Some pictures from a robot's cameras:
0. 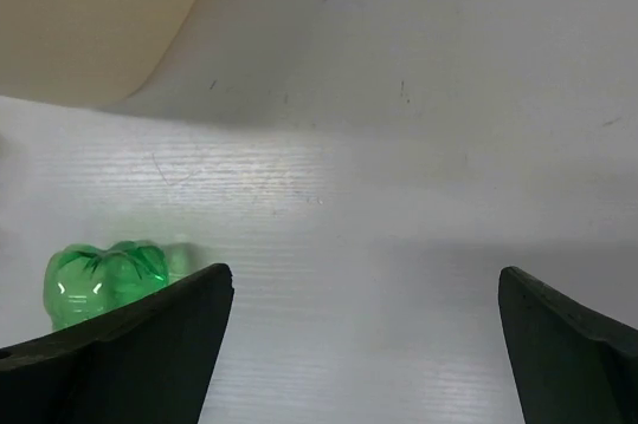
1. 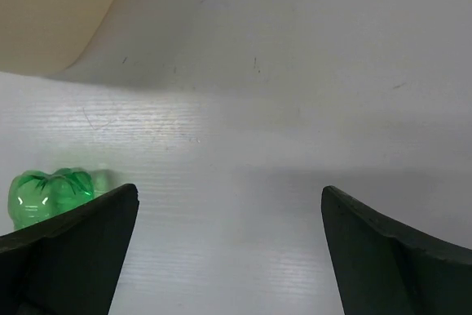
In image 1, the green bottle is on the left.
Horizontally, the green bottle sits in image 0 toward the left.
